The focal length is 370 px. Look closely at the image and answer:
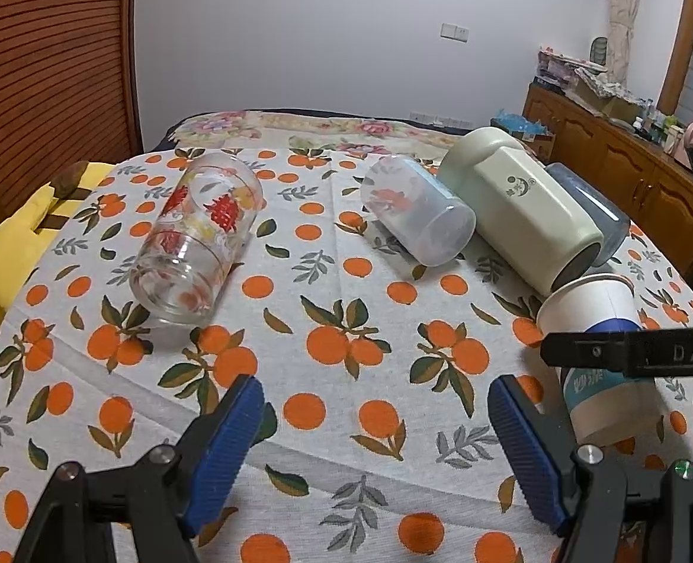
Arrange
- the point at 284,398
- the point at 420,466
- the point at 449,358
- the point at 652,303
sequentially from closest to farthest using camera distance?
the point at 420,466
the point at 284,398
the point at 449,358
the point at 652,303

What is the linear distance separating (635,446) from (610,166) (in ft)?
5.577

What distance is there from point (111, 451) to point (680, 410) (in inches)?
14.54

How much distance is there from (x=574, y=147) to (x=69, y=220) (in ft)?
6.762

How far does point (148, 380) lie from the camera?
171mm

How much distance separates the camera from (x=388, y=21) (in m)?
1.638

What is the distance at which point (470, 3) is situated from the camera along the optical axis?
5.107ft

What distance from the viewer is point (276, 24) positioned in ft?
5.243

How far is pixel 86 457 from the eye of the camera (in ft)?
0.429

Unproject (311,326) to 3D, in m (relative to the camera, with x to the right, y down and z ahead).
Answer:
(-0.021, 0.026, 0.214)

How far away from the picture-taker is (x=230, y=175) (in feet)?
0.732

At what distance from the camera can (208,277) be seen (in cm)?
19.0

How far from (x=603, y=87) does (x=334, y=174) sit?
1749 mm

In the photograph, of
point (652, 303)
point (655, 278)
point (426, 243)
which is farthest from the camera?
point (655, 278)

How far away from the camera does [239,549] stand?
117 millimetres

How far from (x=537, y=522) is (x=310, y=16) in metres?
2.154

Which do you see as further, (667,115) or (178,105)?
(178,105)

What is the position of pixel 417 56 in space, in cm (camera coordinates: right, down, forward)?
(38.6, -131.0, 179.3)

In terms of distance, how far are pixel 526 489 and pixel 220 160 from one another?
0.244m

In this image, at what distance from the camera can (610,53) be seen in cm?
139.2

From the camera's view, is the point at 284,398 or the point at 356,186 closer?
the point at 284,398

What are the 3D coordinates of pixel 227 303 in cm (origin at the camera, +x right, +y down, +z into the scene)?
(-7.5, 1.4, 21.9)

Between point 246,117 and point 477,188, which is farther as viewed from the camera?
point 246,117
